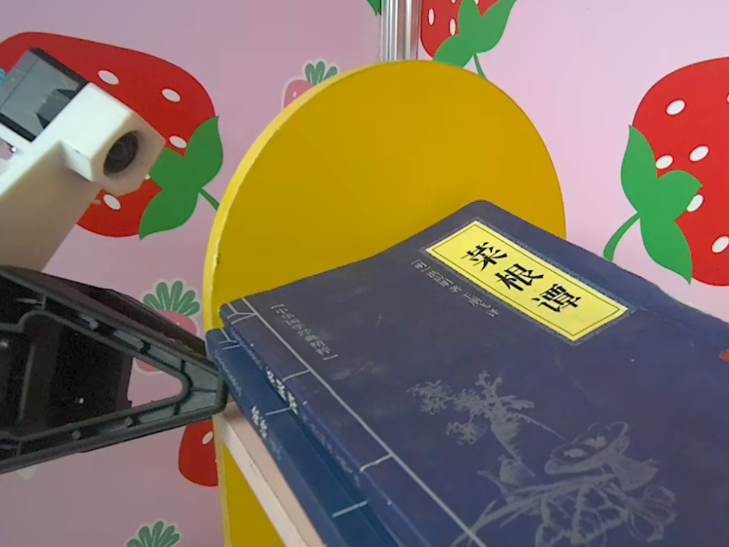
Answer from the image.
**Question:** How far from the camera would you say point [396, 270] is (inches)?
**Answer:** 8.7 in

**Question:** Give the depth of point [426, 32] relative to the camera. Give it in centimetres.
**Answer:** 67.9 cm

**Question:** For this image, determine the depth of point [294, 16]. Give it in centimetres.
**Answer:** 64.6 cm

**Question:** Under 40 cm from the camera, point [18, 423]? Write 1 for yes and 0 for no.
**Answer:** 1

